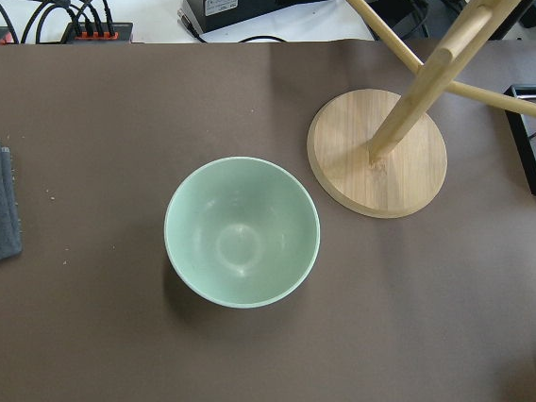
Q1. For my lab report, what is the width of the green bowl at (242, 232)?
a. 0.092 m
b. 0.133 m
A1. b

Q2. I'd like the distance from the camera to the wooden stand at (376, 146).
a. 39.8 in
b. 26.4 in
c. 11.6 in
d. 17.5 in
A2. d

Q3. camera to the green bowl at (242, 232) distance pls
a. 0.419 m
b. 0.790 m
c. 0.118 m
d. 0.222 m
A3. a

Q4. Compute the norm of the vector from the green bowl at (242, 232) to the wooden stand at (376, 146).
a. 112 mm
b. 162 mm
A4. b

